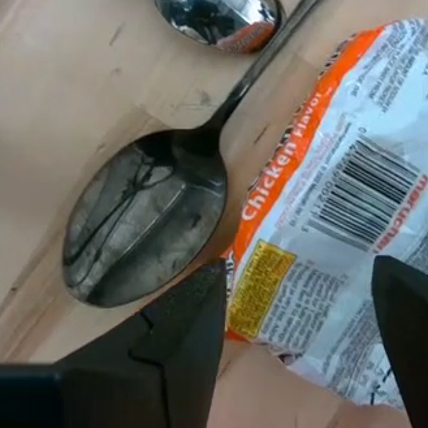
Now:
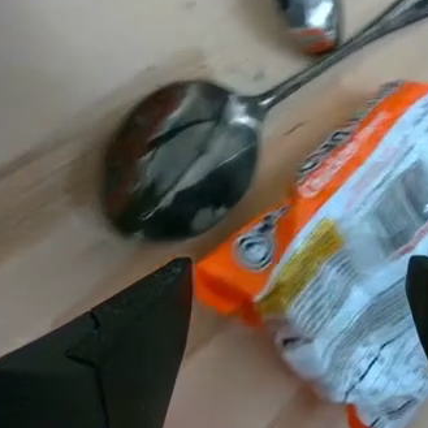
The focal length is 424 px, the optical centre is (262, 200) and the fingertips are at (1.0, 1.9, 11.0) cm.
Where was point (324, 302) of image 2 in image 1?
[299, 318]
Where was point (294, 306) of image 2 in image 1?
[263, 330]
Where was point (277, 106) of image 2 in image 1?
[230, 120]
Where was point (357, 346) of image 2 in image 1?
[372, 346]
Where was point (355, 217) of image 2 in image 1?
[294, 230]
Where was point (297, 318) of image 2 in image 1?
[272, 339]
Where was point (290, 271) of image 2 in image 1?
[239, 302]
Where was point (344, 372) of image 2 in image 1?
[361, 375]
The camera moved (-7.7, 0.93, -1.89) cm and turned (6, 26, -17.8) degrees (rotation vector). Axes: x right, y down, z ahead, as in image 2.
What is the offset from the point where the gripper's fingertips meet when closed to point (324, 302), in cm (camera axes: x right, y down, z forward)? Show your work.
Match in image 1: (299, 318)
Lens distortion: small
With the camera's turn undone = (299, 318) rotated by (-6, -26, 17.8) degrees = (47, 355)
Disparity in x = 47 - 324 = -277 px
Pixels from centre = 47 - 262 = -215 px
Depth = (focal length * move right - pixels from centre * move ahead) / disparity = (424 * (-7.7) - (-215) * (-1.89)) / (-277) = (-3264.8 - 406.35) / (-277) = -3671.15 / (-277) = 13.3 cm
Right of the camera = (x - centre x) * depth / focal length = (324 - 262) * 13.3 / 424 = 1.9 cm
Down from the camera = (y - centre y) * depth / focal length = (302 - 200) * 13.3 / 424 = 3.2 cm
From the fingertips = (right, down, depth) - fingertips = (1.9, 3.2, 13.3) - (1.0, 1.9, 11.0) = (0.9, 1.3, 2.3) cm
Between the fingers? no
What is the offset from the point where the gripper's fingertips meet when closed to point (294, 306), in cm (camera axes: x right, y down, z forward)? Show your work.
Match in image 1: (263, 330)
Lens distortion: small
With the camera's turn undone = (263, 330) rotated by (-6, -26, 17.8) degrees = (-3, 362)
Disparity in x = -3 - 294 = -297 px
Pixels from centre = -3 - 262 = -265 px
Depth = (focal length * move right - pixels from centre * move ahead) / disparity = (424 * (-7.7) - (-265) * (-1.89)) / (-297) = (-3264.8 - 500.85) / (-297) = -3765.65 / (-297) = 12.7 cm
Right of the camera = (x - centre x) * depth / focal length = (294 - 262) * 12.7 / 424 = 1.0 cm
Down from the camera = (y - centre y) * depth / focal length = (306 - 200) * 12.7 / 424 = 3.2 cm
From the fingertips = (right, down, depth) - fingertips = (1.0, 3.2, 12.7) - (1.0, 1.9, 11.0) = (0.0, 1.3, 1.7) cm
Between the fingers? maybe
